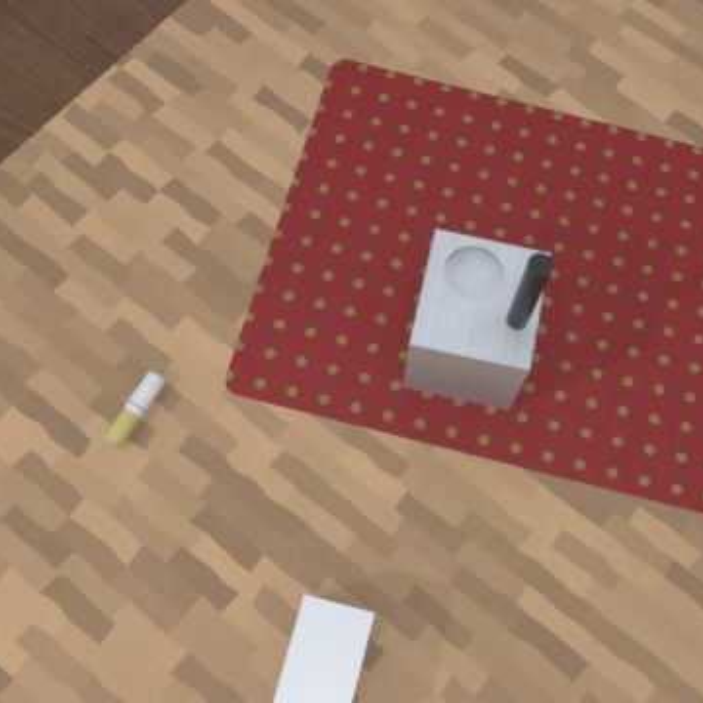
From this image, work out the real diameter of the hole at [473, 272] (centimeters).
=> roughly 3.1 centimetres
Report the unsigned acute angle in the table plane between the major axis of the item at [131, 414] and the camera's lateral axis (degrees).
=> roughly 61°
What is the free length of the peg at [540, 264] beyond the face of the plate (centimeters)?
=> roughly 6.5 centimetres
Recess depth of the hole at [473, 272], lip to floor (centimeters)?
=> roughly 0.6 centimetres
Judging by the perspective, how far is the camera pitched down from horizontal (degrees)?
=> roughly 70°
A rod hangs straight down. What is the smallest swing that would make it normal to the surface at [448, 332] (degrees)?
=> roughly 0°
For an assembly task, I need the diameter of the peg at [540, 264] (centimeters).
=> roughly 1.2 centimetres
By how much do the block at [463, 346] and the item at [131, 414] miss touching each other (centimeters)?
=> roughly 13.3 centimetres
